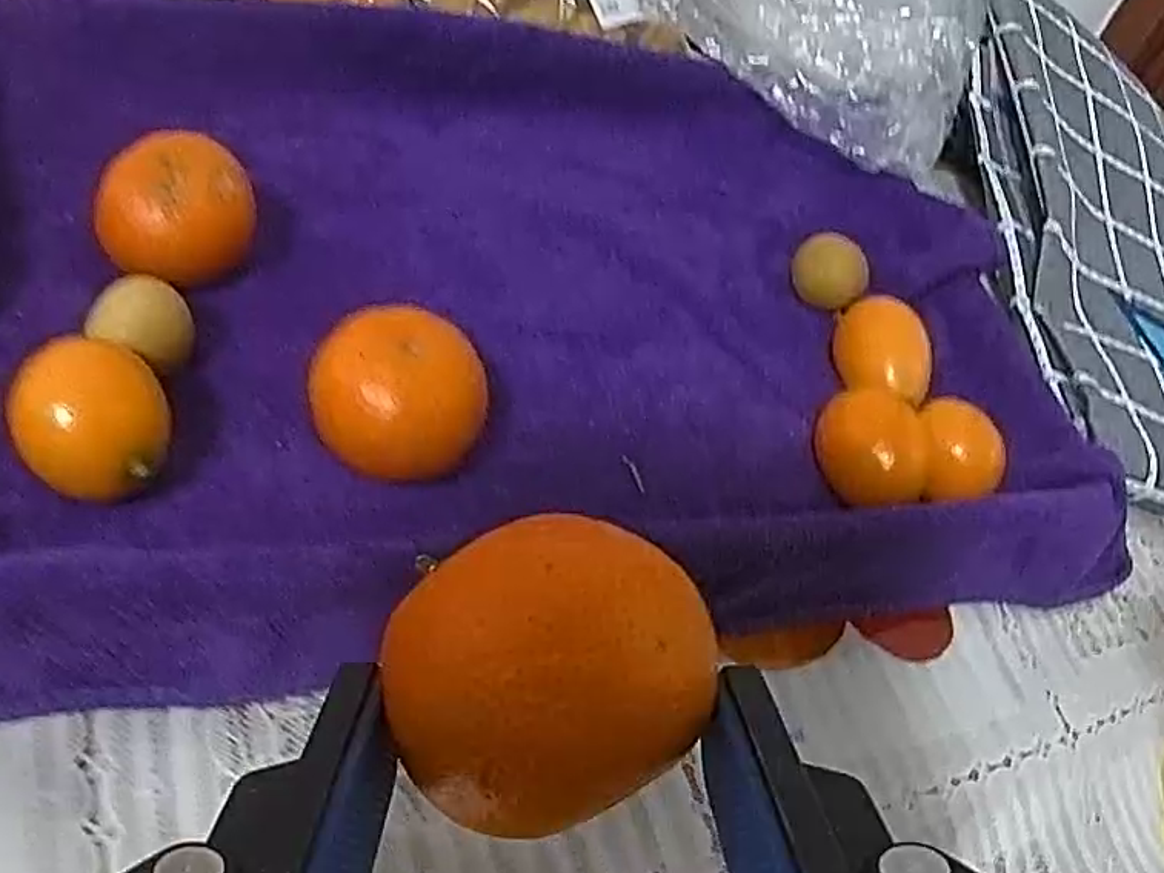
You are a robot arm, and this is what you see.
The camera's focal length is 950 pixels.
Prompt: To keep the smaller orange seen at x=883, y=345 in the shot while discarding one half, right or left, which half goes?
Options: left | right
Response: left

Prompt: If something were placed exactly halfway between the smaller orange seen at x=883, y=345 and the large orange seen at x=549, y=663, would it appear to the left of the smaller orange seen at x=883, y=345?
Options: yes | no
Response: yes

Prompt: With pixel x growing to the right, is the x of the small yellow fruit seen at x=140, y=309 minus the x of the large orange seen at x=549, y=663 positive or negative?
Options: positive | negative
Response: negative

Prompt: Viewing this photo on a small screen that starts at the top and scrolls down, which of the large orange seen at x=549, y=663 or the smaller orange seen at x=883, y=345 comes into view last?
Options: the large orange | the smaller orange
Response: the large orange

